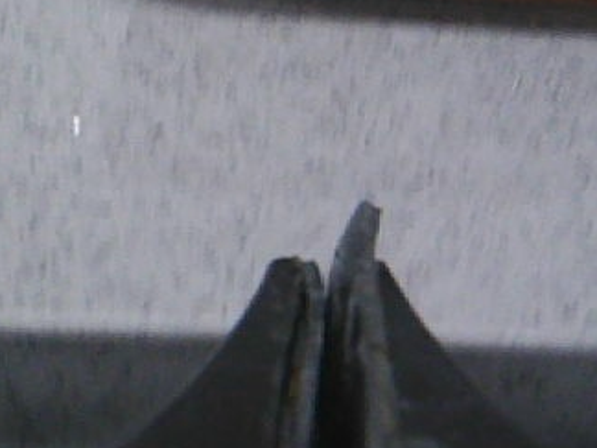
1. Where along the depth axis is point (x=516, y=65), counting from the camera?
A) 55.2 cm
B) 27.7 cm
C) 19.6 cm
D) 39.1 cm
B
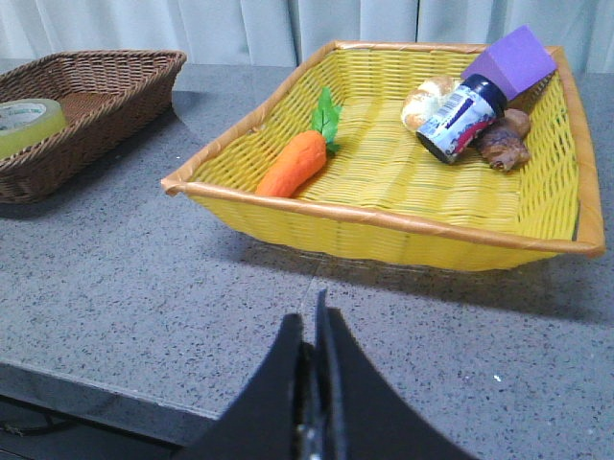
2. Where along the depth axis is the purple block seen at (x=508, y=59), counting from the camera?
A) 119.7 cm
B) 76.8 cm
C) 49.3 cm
C
